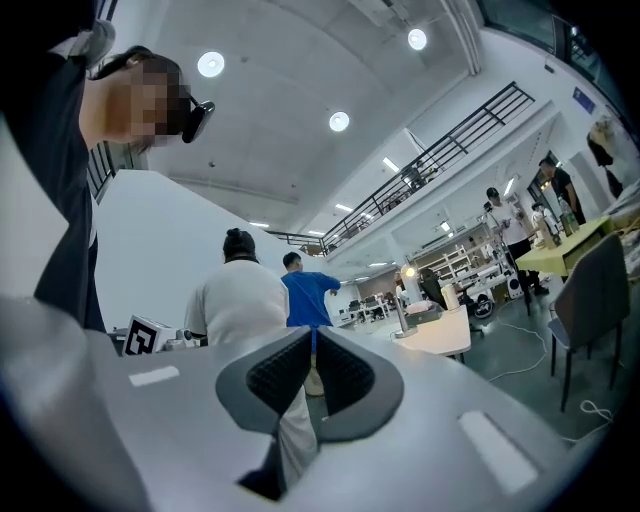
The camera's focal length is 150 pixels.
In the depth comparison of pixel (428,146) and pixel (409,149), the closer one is pixel (428,146).
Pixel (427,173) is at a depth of 3.01 m.
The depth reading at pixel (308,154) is 4.87 m.
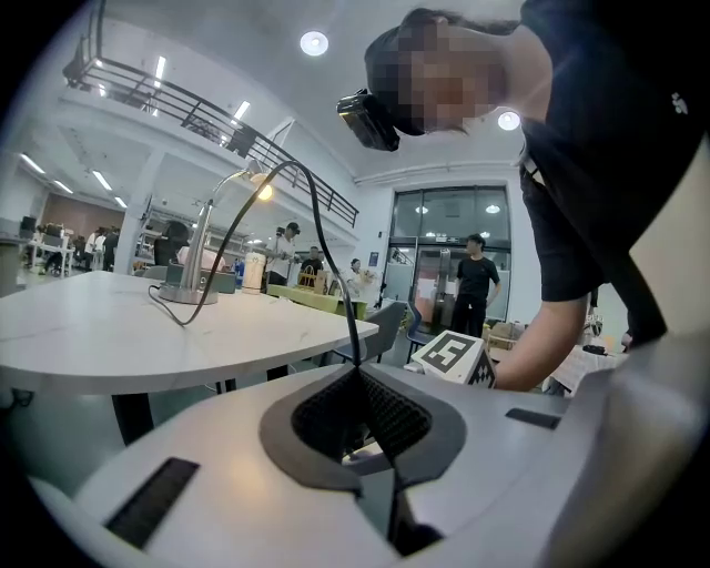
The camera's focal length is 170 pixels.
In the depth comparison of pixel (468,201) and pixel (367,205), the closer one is pixel (468,201).
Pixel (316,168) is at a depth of 3.98 m.
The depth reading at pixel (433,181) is 4.29 m.
